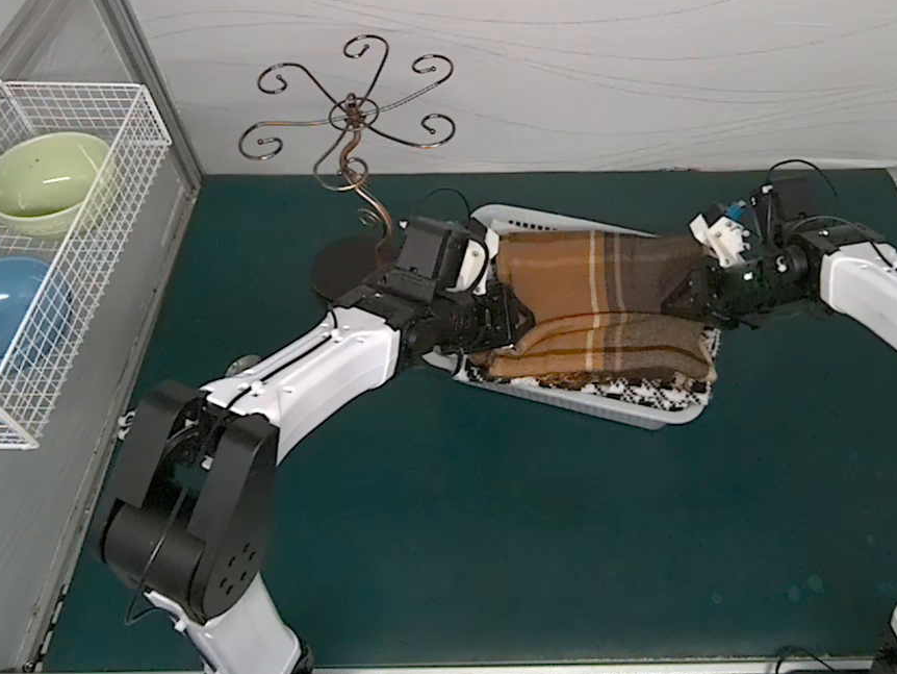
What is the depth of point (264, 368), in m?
0.545
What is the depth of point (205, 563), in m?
0.460
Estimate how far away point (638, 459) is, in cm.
92.5
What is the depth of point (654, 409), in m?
0.861
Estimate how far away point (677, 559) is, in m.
0.856
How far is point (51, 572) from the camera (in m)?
0.890
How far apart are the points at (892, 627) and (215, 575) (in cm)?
57.3
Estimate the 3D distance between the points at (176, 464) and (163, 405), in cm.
5.6
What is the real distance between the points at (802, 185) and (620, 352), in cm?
26.1
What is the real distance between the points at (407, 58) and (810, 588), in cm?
74.5
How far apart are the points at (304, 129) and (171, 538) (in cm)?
48.1
